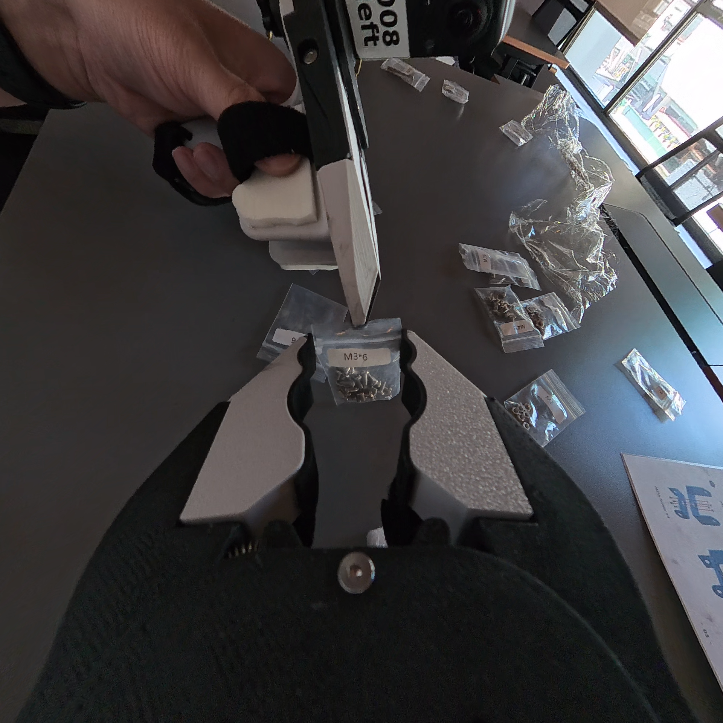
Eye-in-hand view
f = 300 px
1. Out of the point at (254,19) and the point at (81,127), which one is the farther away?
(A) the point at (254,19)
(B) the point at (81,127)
(A) the point at (254,19)
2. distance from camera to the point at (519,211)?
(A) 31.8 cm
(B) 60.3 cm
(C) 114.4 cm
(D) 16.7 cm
(A) 31.8 cm
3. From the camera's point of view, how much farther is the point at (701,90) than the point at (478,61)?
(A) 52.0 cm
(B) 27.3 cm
(A) 52.0 cm
